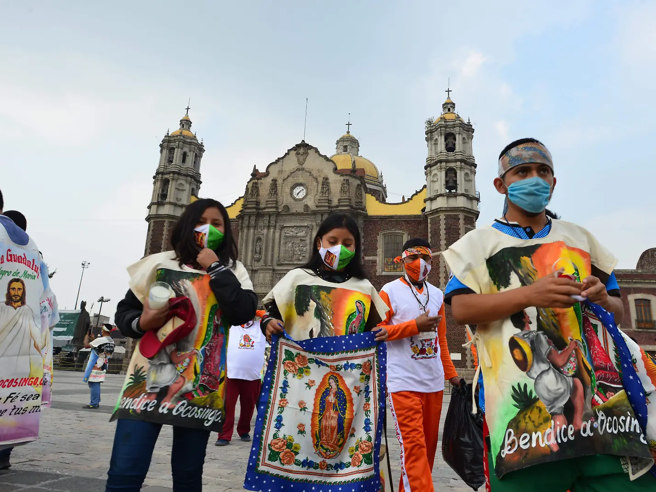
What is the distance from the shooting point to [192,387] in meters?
2.19

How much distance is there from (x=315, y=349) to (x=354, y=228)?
36.5 inches

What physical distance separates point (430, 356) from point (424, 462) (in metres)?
0.76

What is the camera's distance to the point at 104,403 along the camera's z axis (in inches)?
363

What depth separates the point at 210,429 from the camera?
2.19 meters

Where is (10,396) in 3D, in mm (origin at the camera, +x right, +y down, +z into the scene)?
(-1752, 834, 2486)

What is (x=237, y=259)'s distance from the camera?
2875 millimetres

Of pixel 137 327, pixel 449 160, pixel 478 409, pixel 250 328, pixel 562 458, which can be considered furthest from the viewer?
pixel 449 160

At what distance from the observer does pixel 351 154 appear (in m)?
39.9

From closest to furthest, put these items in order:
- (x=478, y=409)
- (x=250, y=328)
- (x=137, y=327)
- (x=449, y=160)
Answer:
(x=478, y=409) → (x=137, y=327) → (x=250, y=328) → (x=449, y=160)

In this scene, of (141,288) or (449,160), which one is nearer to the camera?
(141,288)

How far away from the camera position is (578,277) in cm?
167

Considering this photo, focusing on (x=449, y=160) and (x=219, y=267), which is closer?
(x=219, y=267)

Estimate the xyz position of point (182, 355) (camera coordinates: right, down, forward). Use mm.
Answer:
(-728, 549, 2231)

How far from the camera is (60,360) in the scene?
26.5 meters

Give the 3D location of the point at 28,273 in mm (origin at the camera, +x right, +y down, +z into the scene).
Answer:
(-1824, 169, 2740)

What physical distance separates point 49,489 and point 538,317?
3.37 metres

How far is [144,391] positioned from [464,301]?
1566 millimetres

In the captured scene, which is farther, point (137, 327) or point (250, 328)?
point (250, 328)

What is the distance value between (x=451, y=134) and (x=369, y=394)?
26.5 metres

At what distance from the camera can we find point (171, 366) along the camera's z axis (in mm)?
2201

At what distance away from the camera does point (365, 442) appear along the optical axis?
2534mm

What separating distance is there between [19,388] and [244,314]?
1.40 meters
